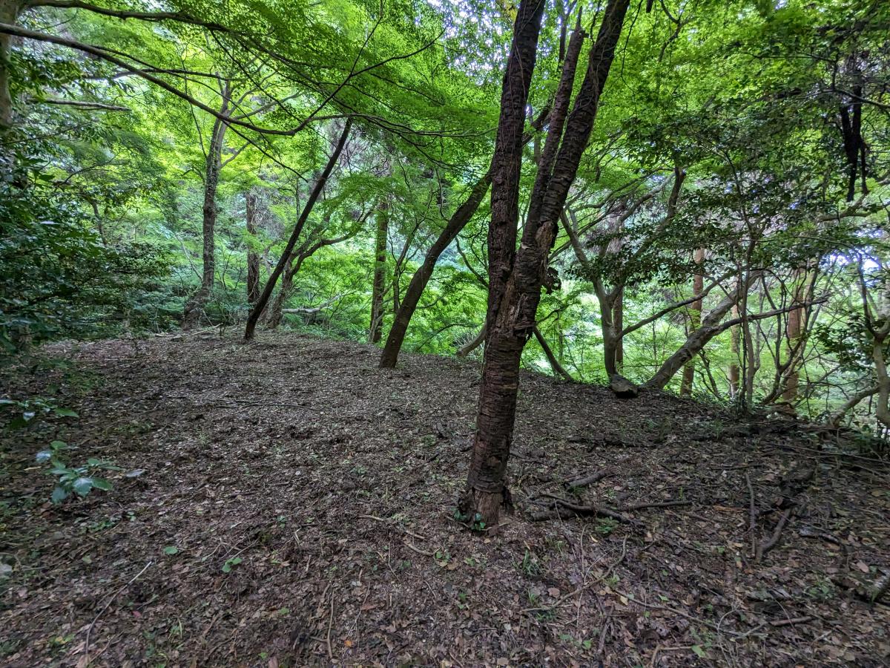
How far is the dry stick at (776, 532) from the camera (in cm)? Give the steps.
Opposite edges: (793, 509), (756, 560)
Actual size ≈ 33.0 cm
Apparent size = √((793 - 756)² + (560 - 509)²) = 63 px
Focal length ≈ 350 px
Depth = focal length · actual size / apparent size = 350 · 33.0 / 63 = 183.3 cm
